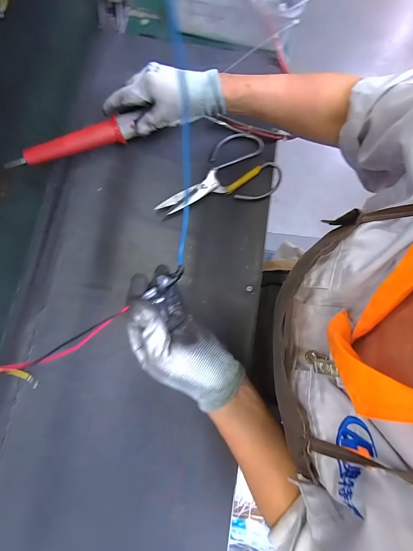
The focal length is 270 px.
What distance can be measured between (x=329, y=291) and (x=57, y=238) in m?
0.374

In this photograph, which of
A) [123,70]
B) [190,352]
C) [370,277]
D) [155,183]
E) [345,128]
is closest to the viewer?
[370,277]

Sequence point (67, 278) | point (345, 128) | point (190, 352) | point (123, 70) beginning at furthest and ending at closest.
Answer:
1. point (123, 70)
2. point (67, 278)
3. point (345, 128)
4. point (190, 352)

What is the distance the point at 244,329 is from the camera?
377 millimetres

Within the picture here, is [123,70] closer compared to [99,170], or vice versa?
[99,170]

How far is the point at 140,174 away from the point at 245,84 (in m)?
0.196

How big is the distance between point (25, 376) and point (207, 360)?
0.844 feet

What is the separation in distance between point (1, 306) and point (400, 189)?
500mm

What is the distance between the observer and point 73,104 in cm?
46.9

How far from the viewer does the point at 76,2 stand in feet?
1.667

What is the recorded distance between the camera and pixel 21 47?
46.8cm

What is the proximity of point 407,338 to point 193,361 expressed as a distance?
0.176m

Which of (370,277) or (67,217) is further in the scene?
(67,217)

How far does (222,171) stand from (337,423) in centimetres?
36.6

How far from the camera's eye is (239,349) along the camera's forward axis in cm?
36.5

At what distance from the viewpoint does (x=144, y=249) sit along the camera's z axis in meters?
0.399

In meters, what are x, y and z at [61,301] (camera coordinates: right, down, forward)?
(-0.206, 0.038, 0.383)

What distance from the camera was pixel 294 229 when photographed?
119.2 cm

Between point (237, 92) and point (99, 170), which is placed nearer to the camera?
point (237, 92)

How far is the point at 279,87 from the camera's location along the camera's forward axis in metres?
0.340

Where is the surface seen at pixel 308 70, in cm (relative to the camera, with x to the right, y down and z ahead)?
(62.6, -125.5, 165.8)

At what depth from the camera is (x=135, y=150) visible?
1.428ft

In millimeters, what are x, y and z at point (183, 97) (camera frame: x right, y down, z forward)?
(-30, -231, 352)
